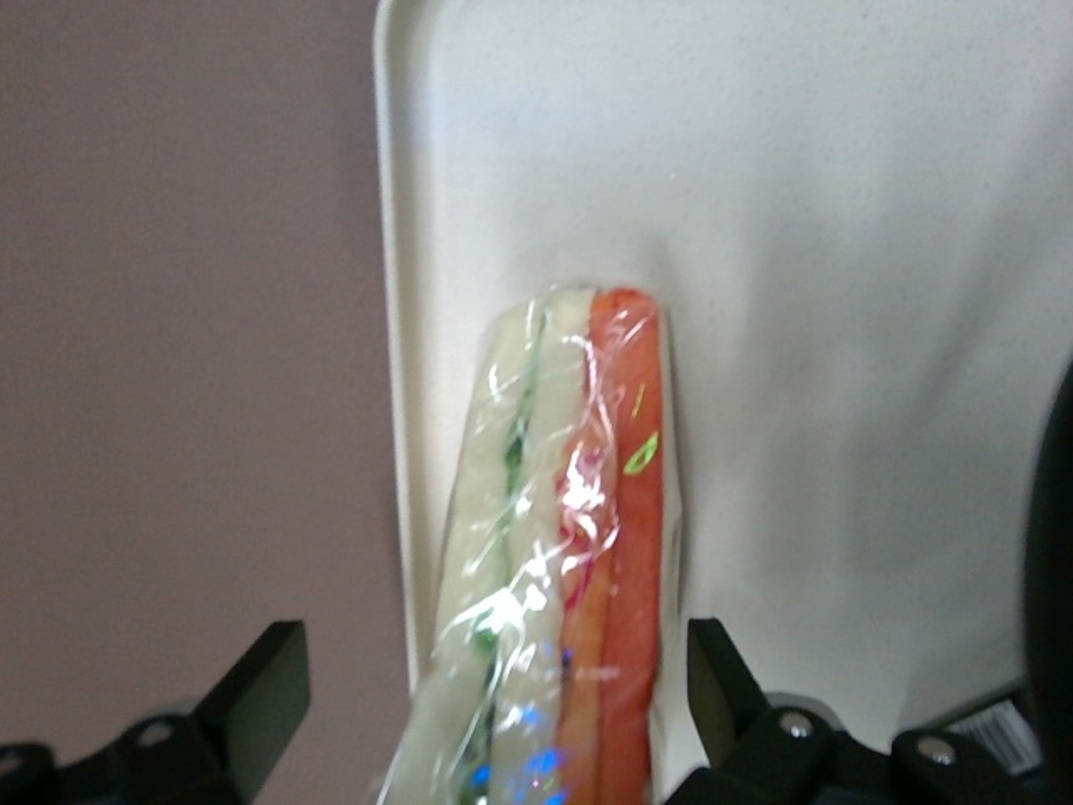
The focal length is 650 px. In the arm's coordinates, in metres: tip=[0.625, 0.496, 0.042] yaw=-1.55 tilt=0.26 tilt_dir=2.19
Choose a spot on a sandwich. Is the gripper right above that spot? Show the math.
Sandwich: pixel (562, 554)
Where the gripper would land: (503, 625)
Offset right in the image ~ 0.014 m
Offset up in the image ~ 0.020 m
Image right, in the arm's axes = (cos(yaw), sin(yaw)) = (cos(-1.55), sin(-1.55)) = (0.021, -1.000)
Image up, in the arm's axes = (-sin(yaw), cos(yaw)) = (1.000, 0.021)
Move = offset right * image right + offset up * image up = 0.014 * (0.021, -1.000) + 0.020 * (1.000, 0.021) = (0.020, -0.014) m
New position = tip + move = (0.625, 0.496) + (0.020, -0.014) = (0.645, 0.482) m
Length of the move = sqrt(0.020**2 + (-0.014)**2) = 0.024 m
Lined up (within 0.02 m)? 0.024 >= 0.02, so no
